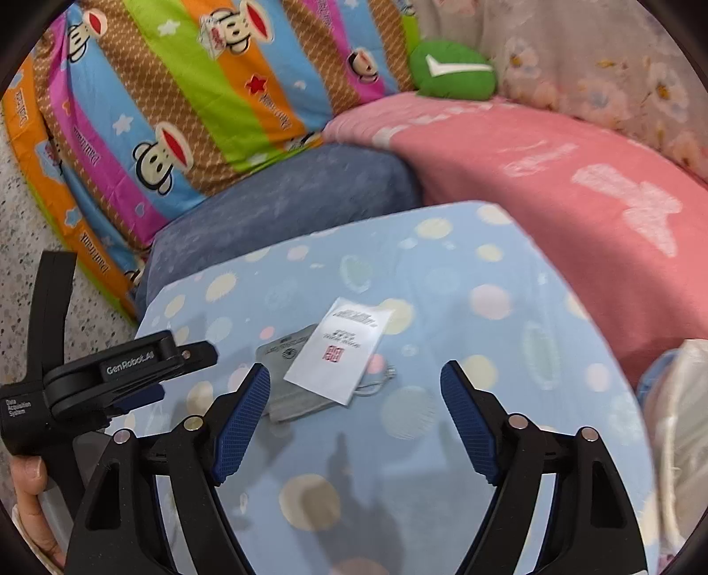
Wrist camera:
(1) What is the distance between the camera and the striped monkey-print pillow at (x=177, y=111)? Tell me briefly.
Solution: About 20.7 inches from the camera.
(2) Is the point at (x=339, y=202) nearer to the camera than the pouch at (x=283, y=354), or the other way round? Tell me briefly.
Solution: the pouch at (x=283, y=354)
(3) Depth to the packet at (x=341, y=350), please. Tell me briefly.
Solution: About 9.8 inches.
